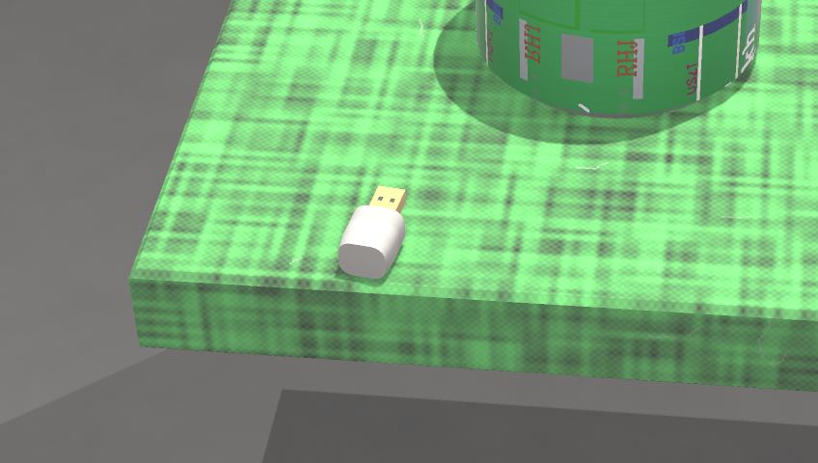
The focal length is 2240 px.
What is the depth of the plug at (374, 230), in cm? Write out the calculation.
Physical size: about 1.6 cm
Opposite edges: (351, 220), (401, 243)
Size in pixels = sqrt((401 - 351)^2 + (243 - 220)^2) = 55 px
Depth = focal length * physical size / size in pixels = 2240 * 1.6 / 55 = 65.2 cm
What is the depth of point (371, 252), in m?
0.616
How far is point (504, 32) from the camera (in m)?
0.670
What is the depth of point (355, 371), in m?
1.537
